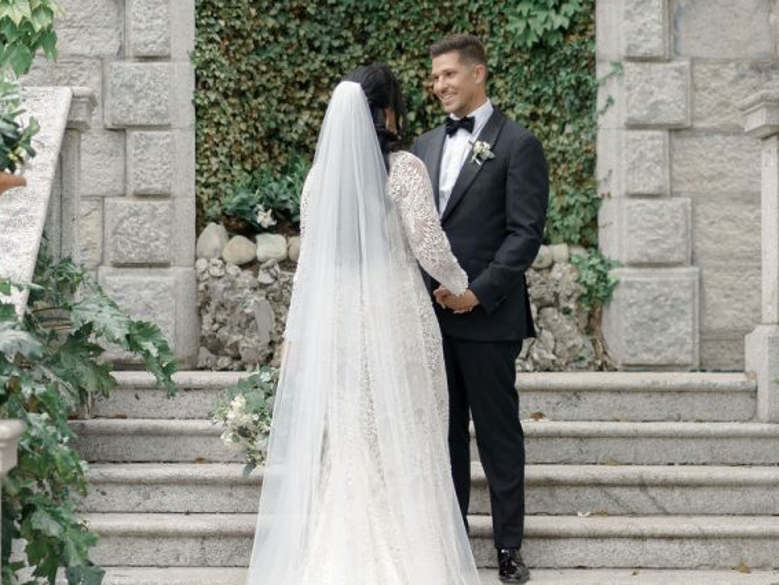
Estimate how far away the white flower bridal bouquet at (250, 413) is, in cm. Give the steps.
Opposite edges: (263, 366), (246, 474)
Actual span ≈ 38.0 cm
Span in pixels = √((263 − 246)² + (474 − 366)²) = 109 px
Focal length ≈ 1690 px
Distance from the camera = focal length × actual span ÷ span in pixels = 1690 × 38.0 ÷ 109 = 589.2 cm
